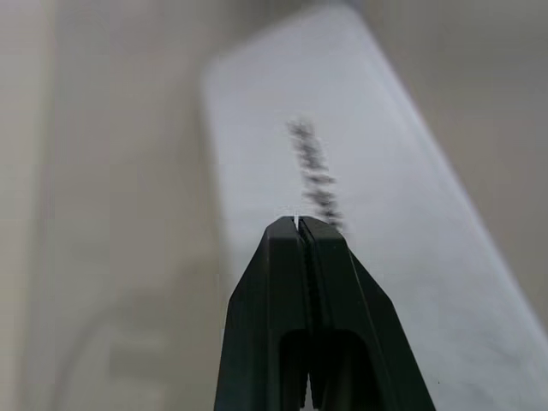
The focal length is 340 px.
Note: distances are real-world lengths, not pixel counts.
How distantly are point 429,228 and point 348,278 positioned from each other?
40 mm

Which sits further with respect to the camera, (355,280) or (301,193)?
(301,193)

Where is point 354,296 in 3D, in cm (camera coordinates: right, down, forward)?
(1.5, 1.7, 6.4)

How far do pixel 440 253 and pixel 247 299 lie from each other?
0.056 metres

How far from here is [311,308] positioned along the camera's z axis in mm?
63

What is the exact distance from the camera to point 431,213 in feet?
0.313

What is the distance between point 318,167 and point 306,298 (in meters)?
0.058

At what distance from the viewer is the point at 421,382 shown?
0.056 meters

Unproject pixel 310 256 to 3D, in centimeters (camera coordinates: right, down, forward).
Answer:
(0.8, 1.1, 7.3)

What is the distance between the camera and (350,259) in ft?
0.235

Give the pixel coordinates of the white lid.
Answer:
(386, 214)

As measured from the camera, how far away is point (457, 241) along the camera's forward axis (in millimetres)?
91

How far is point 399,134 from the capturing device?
0.355 ft

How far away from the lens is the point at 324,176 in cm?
11.0

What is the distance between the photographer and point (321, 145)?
115 mm

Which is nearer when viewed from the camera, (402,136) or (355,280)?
(355,280)
